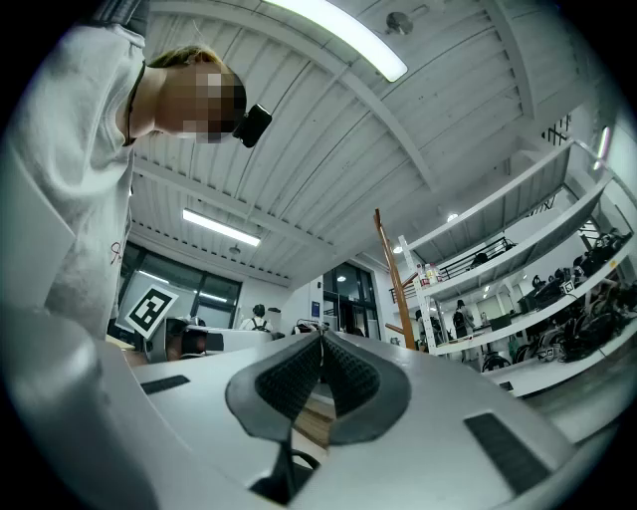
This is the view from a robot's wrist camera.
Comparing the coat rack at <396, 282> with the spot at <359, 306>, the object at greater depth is the spot at <359, 306>.
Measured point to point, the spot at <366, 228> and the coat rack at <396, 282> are 201cm apart.
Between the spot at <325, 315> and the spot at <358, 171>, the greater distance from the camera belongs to the spot at <325, 315>.
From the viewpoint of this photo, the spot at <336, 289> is 587cm away.
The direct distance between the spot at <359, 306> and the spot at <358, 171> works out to 588cm.
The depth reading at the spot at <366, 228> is 242cm.
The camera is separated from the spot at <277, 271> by 392cm.
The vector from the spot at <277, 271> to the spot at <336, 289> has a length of 284cm.
